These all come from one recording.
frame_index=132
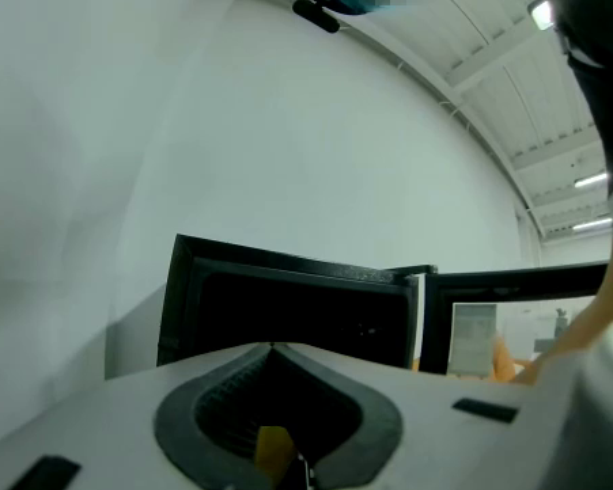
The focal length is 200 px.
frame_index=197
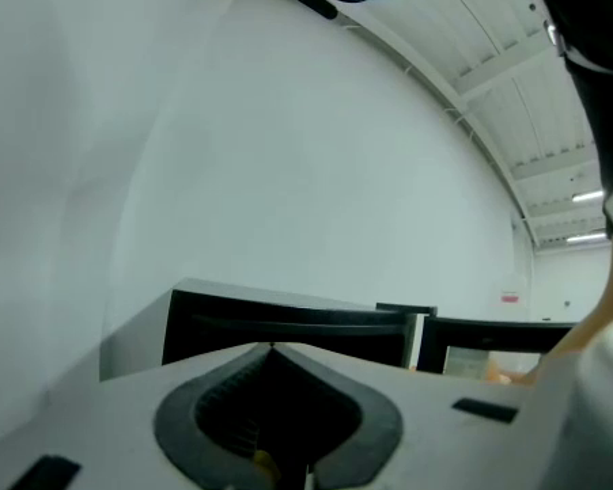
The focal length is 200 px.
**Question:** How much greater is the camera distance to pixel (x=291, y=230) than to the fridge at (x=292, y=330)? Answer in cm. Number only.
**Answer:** 39.2

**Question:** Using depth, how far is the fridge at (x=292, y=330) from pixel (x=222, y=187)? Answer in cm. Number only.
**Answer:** 43.7

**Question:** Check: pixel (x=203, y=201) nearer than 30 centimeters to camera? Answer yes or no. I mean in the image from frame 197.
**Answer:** No.

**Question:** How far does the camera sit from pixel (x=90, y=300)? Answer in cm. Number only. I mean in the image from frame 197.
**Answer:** 29.6

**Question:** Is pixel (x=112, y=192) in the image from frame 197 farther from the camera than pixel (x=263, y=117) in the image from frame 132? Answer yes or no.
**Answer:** No.

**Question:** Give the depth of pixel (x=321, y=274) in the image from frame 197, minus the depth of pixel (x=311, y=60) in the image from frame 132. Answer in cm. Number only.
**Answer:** -19.4

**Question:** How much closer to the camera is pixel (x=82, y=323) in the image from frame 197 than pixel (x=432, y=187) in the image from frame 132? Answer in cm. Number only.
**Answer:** 90.1

